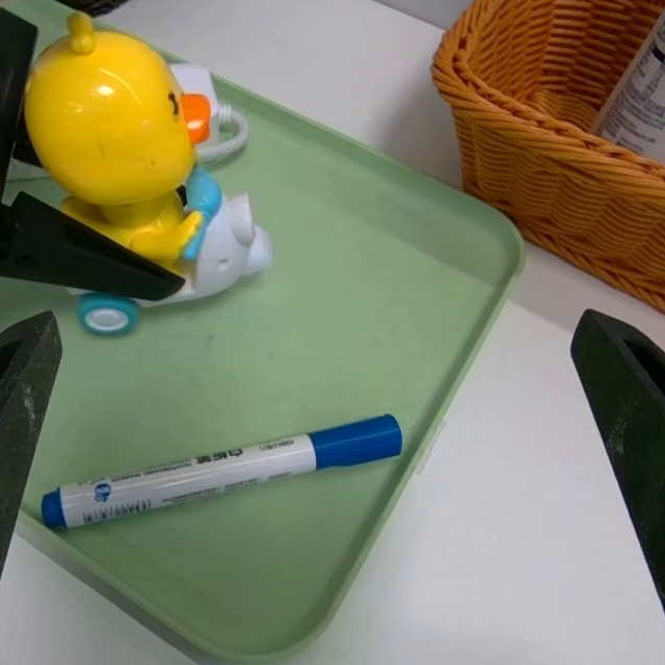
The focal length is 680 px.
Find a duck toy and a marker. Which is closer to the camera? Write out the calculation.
Duck toy: pixel (122, 155), depth ~ 22.1 cm
Marker: pixel (219, 469), depth ~ 26.3 cm
Depths: 22.1 < 26.3
Closer to the camera: duck toy
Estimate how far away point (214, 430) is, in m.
0.289
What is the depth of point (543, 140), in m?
0.283
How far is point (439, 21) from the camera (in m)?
0.476
